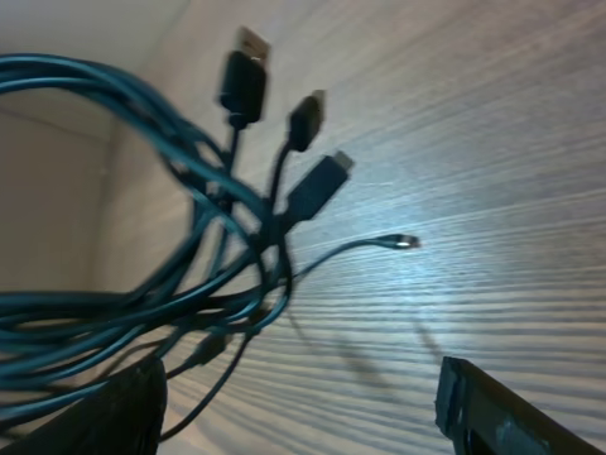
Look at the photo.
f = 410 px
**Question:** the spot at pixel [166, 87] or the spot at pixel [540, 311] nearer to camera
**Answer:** The nearer one is the spot at pixel [540, 311].

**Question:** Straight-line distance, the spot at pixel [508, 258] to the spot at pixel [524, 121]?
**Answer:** Roughly 3.0 in.

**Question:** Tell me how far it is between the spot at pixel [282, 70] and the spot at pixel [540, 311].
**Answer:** roughly 13.1 in

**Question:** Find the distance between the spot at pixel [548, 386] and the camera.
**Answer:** Around 7.6 in.

